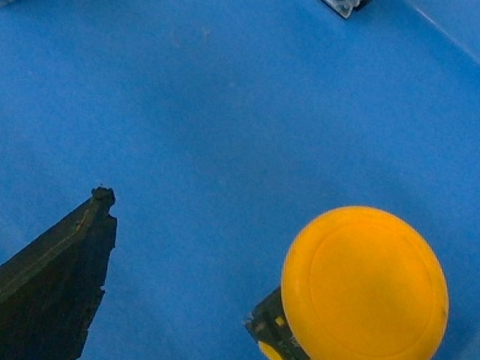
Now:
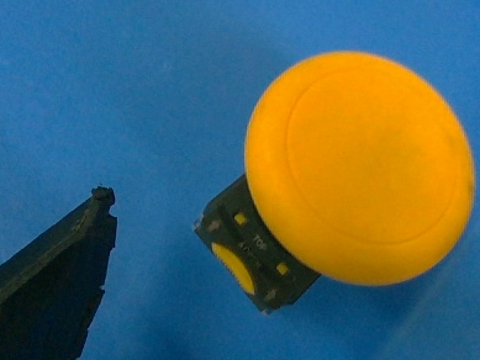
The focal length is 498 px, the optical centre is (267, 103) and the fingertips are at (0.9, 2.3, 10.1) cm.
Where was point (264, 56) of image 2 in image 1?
[301, 168]
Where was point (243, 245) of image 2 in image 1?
[282, 344]
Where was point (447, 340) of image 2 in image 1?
out of view
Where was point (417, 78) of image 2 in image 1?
[406, 227]
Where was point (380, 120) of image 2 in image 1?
[377, 262]
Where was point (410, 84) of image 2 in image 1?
[401, 233]
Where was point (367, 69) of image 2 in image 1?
[369, 222]
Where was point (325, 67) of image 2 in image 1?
[339, 221]
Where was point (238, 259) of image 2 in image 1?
[278, 354]
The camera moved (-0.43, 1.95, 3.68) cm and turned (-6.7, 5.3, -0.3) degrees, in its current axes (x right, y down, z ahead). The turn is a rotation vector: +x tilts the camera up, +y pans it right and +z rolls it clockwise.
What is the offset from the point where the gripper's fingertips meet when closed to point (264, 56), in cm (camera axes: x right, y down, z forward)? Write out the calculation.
Match in image 1: (301, 168)
Lens distortion: small
Corrected for the turn = (301, 168) rotated by (6.7, -5.3, 0.3) degrees = (255, 109)
Disparity in y = 109 - 56 = 53 px
Pixels from centre = 109 - 103 = 6 px
Depth = (focal length * move down - pixels from centre * move ahead) / disparity = (498 * 1.95 - 6 * 3.68) / 53 = (971.1 - 22.08) / 53 = 949.02 / 53 = 17.9 cm
Right of the camera = (x - centre x) * depth / focal length = (264 - 267) * 17.9 / 498 = -0.1 cm
Down from the camera = (y - centre y) * depth / focal length = (56 - 103) * 17.9 / 498 = -1.7 cm
Offset = (right, down, depth) - fingertips = (-0.1, -1.7, 17.9) - (0.9, 2.3, 10.1) = (-1.0, -4.0, 7.8) cm
Between the fingers? no
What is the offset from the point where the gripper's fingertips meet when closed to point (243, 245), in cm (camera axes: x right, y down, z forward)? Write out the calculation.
Match in image 1: (282, 344)
Lens distortion: small
Corrected for the turn = (282, 344) rotated by (6.7, -5.3, 0.3) degrees = (235, 276)
Disparity in y = 276 - 245 = 31 px
Pixels from centre = 276 - 103 = 173 px
Depth = (focal length * move down - pixels from centre * move ahead) / disparity = (498 * 1.95 - 173 * 3.68) / 31 = (971.1 - 636.64) / 31 = 334.46 / 31 = 10.8 cm
Right of the camera = (x - centre x) * depth / focal length = (243 - 267) * 10.8 / 498 = -0.5 cm
Down from the camera = (y - centre y) * depth / focal length = (245 - 103) * 10.8 / 498 = 3.1 cm
Offset = (right, down, depth) - fingertips = (-0.5, 3.1, 10.8) - (0.9, 2.3, 10.1) = (-1.4, 0.8, 0.7) cm
Between the fingers? maybe
